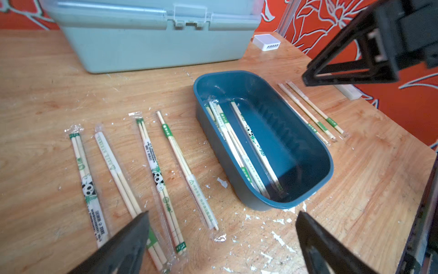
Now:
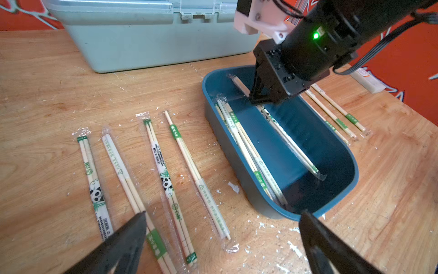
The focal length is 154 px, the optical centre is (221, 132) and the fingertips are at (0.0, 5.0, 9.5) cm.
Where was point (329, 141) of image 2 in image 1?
[309, 141]
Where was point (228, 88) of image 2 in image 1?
[218, 91]
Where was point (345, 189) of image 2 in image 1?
[319, 182]
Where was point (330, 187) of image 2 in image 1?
[309, 181]
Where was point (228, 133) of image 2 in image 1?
[217, 133]
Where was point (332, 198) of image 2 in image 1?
[308, 189]
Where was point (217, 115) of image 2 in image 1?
[208, 116]
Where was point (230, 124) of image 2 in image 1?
[220, 124]
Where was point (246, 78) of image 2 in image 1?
[236, 82]
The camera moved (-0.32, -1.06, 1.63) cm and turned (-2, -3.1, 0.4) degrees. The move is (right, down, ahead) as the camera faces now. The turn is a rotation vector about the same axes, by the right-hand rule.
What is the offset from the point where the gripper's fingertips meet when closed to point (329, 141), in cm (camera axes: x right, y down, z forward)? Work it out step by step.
In image 1: (309, 141)
Lens distortion: small
Corrected for the turn = (309, 141) rotated by (2, 3.1, -0.4) degrees = (320, 135)
Parallax in x = 320 - 329 = -9 px, too small to triangulate
Depth by eye ≈ 24.2 cm
Right of the camera = (x - centre x) * depth / focal length = (329 - 221) * 24.2 / 154 = 17.0 cm
Down from the camera = (y - centre y) * depth / focal length = (141 - 132) * 24.2 / 154 = 1.4 cm
Offset = (right, down, depth) - fingertips = (17.0, 1.4, 24.2) - (0.0, 5.0, 9.5) = (17.0, -3.6, 14.7) cm
Would closing now pinch that exact spot? no
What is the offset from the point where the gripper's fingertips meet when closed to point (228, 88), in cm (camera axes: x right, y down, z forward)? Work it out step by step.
In image 1: (218, 91)
Lens distortion: small
Corrected for the turn = (218, 91) rotated by (2, 3.1, -0.4) degrees = (226, 85)
Parallax in y = 85 - 88 = -3 px, too small to triangulate
Depth by eye ≈ 30.7 cm
Right of the camera ≈ 1.4 cm
Down from the camera ≈ -8.3 cm
Offset = (right, down, depth) - fingertips = (1.4, -8.3, 30.7) - (0.0, 5.0, 9.5) = (1.4, -13.3, 21.2) cm
Would closing now pinch that exact spot? no
